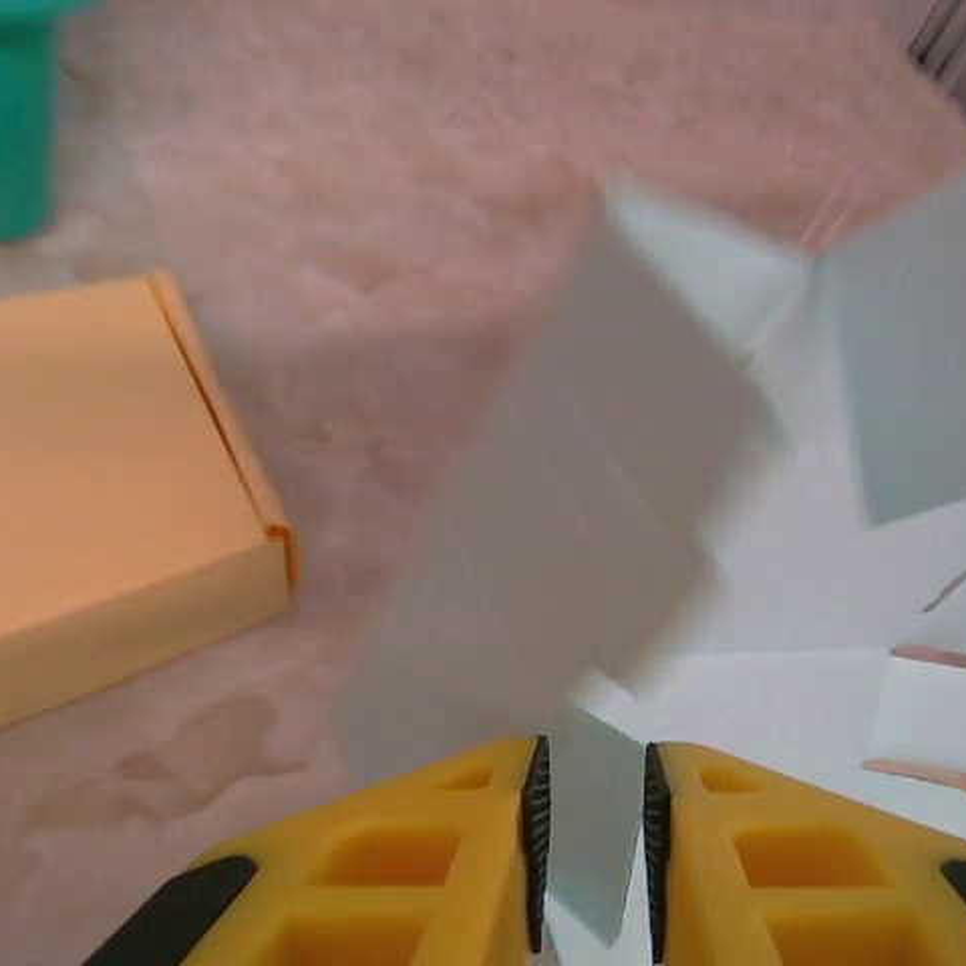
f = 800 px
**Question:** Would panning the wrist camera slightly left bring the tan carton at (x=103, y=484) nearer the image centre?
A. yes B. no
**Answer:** A.

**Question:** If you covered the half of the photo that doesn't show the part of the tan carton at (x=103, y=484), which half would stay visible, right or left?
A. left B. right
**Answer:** A.

